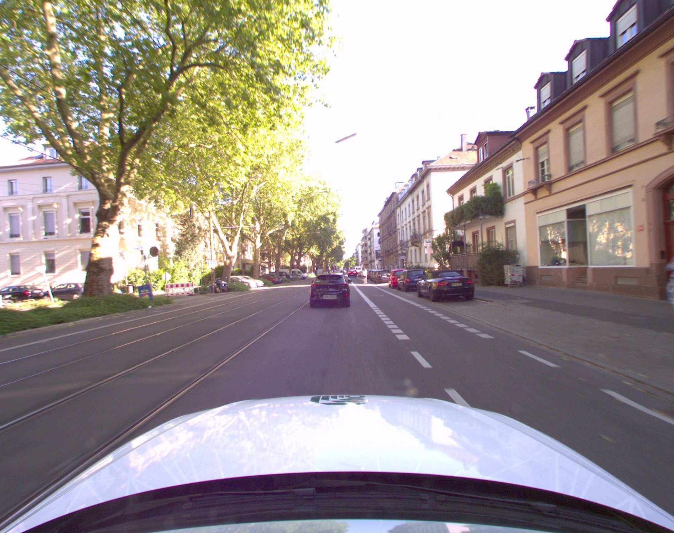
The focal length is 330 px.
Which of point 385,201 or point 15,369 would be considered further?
point 385,201

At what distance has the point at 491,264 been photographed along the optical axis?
1980cm

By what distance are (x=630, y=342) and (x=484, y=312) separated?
476 centimetres

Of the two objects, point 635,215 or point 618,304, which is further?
point 635,215

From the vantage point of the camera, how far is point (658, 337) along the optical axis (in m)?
6.16

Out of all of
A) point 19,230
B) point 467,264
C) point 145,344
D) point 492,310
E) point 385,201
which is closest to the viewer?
point 145,344

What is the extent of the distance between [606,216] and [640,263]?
7.84 ft

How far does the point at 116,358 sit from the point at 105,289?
1152 cm

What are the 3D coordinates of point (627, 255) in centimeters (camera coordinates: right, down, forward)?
(1054, -39, 1230)

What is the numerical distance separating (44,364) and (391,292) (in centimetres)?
1894

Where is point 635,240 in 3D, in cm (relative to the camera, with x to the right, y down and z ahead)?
(1041, -90, 1181)

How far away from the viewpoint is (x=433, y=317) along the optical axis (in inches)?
409

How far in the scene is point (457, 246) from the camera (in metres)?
27.2

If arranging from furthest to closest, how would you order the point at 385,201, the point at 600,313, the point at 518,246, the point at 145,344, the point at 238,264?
the point at 385,201, the point at 238,264, the point at 518,246, the point at 600,313, the point at 145,344

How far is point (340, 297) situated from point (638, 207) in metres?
10.9

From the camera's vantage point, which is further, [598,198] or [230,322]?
[598,198]

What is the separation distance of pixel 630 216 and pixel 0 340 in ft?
68.1

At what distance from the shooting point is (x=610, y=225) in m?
13.0

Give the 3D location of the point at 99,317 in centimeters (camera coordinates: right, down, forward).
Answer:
(-1001, 212, 1398)

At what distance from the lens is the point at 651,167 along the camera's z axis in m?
11.1

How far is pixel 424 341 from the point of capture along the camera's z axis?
23.0 ft

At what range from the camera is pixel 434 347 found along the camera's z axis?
6.54 m

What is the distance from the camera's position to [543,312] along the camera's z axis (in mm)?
9765
